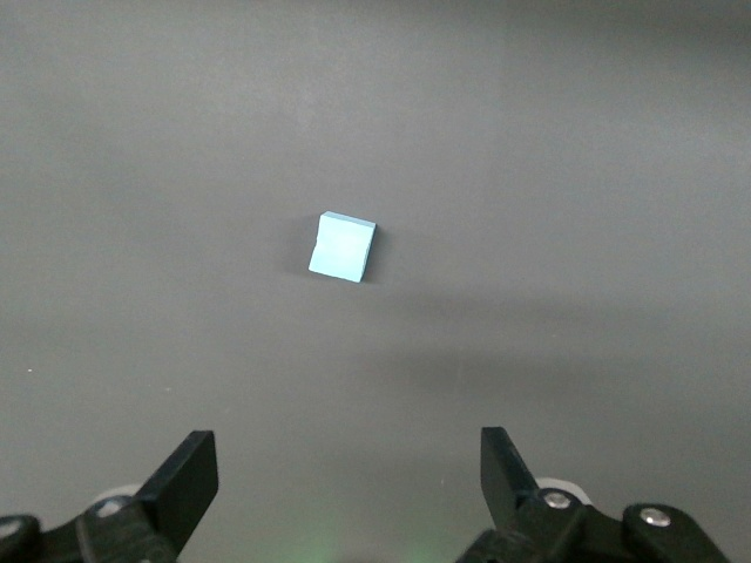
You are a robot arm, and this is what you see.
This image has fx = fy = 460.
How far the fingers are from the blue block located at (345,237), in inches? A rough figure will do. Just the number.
13
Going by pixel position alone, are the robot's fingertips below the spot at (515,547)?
no
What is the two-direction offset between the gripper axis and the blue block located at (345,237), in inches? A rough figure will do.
left 1 and up 3
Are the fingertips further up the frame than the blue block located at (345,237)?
no
